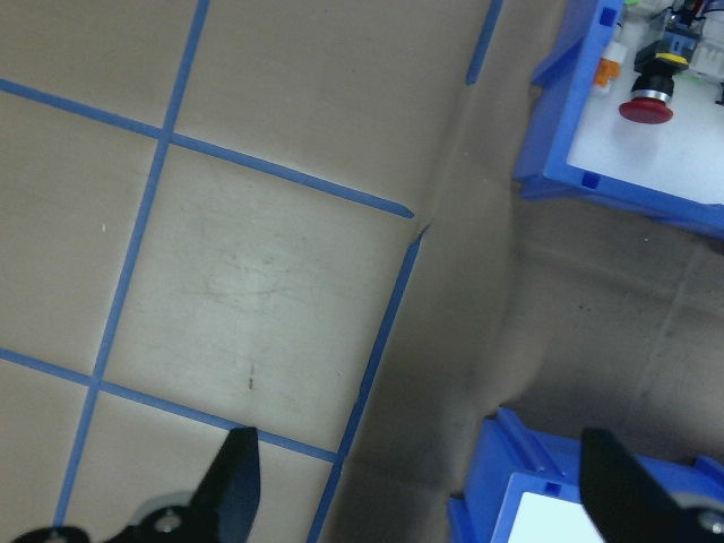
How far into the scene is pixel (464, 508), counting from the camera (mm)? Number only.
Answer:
465
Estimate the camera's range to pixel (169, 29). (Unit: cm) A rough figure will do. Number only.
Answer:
46
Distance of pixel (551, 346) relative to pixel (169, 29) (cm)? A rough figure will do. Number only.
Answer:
44
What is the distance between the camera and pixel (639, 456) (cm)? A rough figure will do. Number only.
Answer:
48
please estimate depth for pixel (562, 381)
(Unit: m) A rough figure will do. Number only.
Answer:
0.47
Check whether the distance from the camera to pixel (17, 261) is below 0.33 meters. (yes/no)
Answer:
no
